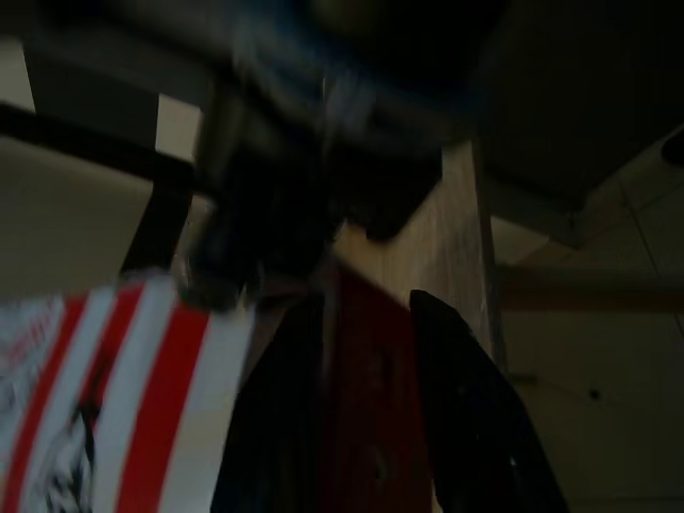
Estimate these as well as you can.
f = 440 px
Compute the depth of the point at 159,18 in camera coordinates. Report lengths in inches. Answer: Around 4.5 inches.
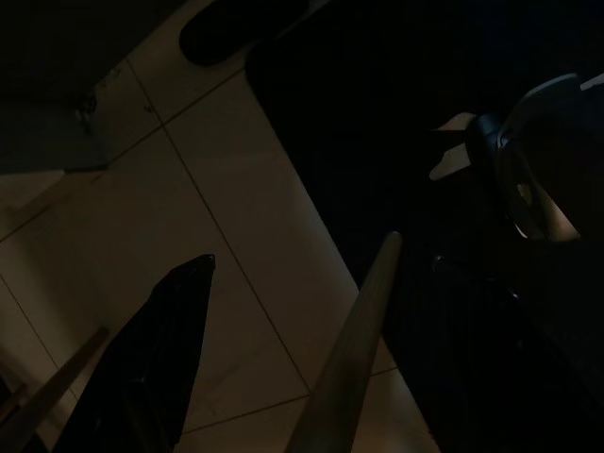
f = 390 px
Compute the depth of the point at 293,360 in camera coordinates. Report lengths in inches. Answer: Around 28.2 inches.
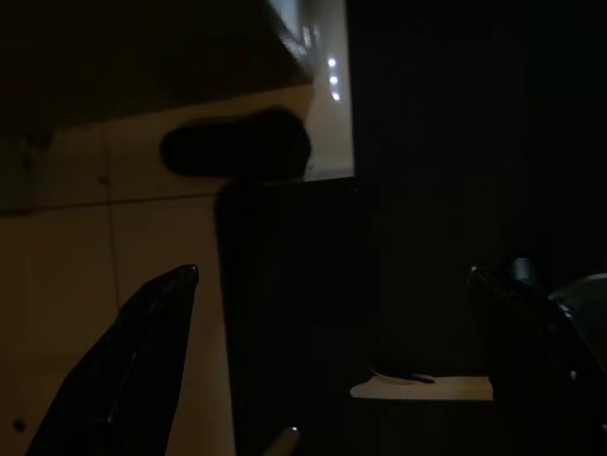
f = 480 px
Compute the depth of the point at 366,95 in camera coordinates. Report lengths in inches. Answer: Around 23.9 inches.
